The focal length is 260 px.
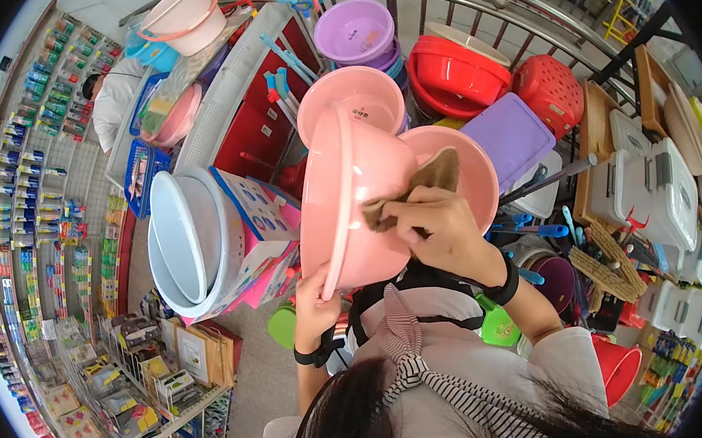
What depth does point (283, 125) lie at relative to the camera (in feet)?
4.265

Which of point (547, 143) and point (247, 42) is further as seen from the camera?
point (247, 42)

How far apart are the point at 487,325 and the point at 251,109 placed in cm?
150.7

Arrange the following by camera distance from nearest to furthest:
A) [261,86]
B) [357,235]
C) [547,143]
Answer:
1. [357,235]
2. [547,143]
3. [261,86]

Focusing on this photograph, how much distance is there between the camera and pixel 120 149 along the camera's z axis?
907 millimetres

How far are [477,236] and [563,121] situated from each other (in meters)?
0.919

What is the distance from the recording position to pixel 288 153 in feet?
4.820

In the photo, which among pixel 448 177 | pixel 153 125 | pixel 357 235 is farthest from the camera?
pixel 153 125

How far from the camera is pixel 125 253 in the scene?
5.437 ft

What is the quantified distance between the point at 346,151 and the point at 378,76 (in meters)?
0.557

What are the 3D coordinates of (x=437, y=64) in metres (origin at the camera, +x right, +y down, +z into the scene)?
(0.299, -0.533, 0.728)

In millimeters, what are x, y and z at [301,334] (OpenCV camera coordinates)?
(-67, 158, 322)

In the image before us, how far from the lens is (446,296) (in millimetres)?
460

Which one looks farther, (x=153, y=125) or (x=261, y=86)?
(x=261, y=86)

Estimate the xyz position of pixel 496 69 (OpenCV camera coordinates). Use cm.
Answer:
(49.0, -50.5, 64.7)

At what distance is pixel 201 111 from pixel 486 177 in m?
0.986

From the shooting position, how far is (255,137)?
1.142 meters

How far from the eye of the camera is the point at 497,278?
9.76 inches

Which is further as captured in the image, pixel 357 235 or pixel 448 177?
pixel 448 177

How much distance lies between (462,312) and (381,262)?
0.226 meters

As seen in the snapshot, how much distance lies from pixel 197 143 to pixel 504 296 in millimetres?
1017

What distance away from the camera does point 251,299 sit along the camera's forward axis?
0.942 m

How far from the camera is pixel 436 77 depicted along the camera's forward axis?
0.757 m
